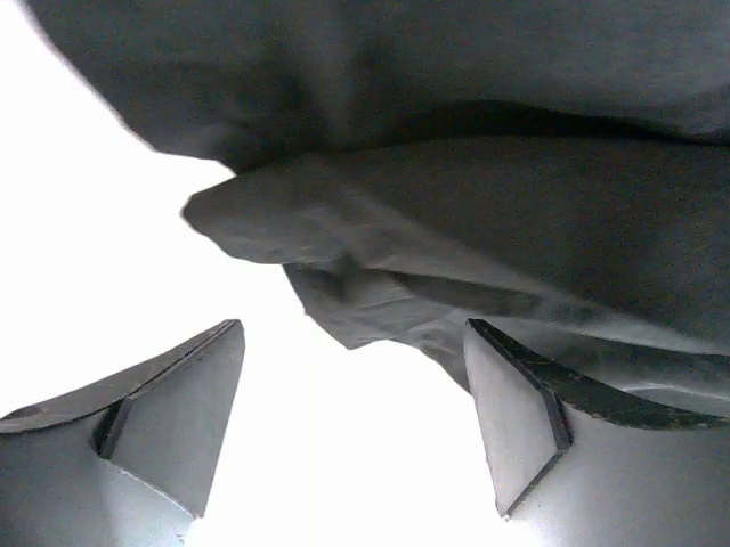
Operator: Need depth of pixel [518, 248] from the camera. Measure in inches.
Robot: About 3.1 in
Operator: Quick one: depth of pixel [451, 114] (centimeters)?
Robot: About 8.2 cm
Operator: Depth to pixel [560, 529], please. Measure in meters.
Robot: About 0.077 m
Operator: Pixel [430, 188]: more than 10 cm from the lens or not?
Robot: No
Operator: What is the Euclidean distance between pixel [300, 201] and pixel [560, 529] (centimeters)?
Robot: About 8.3 cm
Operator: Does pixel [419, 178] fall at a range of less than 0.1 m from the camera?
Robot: Yes
